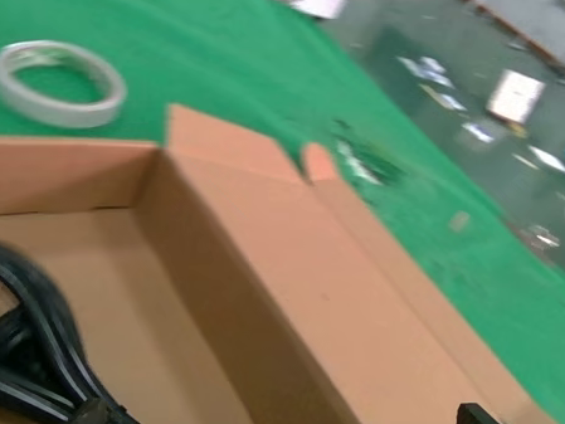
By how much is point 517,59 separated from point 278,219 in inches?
216.89

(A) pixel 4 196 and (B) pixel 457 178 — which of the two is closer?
(A) pixel 4 196

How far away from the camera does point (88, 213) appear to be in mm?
293

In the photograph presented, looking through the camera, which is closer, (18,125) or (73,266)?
(73,266)

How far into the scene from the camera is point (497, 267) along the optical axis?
0.507 metres

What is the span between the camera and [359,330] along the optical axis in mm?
294

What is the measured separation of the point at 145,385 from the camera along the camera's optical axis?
0.762ft

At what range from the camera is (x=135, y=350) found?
0.243 metres

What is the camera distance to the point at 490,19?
5.338 metres

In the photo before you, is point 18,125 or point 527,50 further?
point 527,50

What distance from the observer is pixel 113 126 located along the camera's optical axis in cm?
36.6

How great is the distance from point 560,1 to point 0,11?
18.962 ft

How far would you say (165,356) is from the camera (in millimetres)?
250

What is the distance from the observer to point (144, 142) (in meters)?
0.290

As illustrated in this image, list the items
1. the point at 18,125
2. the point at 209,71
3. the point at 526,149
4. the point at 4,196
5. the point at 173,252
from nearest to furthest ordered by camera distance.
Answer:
the point at 4,196
the point at 173,252
the point at 18,125
the point at 209,71
the point at 526,149

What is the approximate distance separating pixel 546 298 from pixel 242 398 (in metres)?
0.384

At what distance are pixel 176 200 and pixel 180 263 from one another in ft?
0.121

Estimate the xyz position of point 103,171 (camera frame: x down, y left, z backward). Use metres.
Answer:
(-0.023, 0.104, -0.280)

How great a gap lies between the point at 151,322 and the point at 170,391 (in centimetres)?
4.0

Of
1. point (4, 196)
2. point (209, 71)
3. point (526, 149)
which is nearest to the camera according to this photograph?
point (4, 196)

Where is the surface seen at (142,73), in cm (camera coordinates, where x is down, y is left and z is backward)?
(-12.7, 12.8, -44.2)

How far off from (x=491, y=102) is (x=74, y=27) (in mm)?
3922

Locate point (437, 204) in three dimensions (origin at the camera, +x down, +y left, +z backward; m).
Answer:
(-0.008, -0.167, -0.547)
